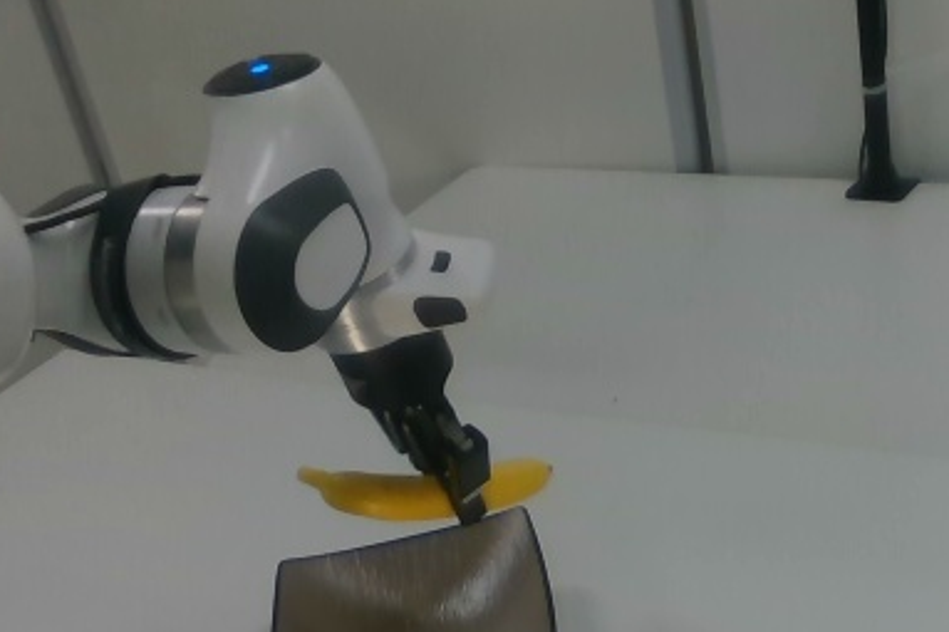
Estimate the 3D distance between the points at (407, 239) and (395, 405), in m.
0.11
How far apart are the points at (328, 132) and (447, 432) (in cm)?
22.3
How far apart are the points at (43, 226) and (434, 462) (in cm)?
30.8
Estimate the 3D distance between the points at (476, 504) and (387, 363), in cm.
14.9
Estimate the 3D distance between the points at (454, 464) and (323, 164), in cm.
22.9
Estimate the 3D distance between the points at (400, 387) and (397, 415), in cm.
6.4
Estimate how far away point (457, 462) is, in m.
1.01
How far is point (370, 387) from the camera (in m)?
0.99
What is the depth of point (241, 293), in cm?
81.8
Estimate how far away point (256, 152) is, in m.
0.84
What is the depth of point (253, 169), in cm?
83.6
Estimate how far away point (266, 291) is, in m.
0.82
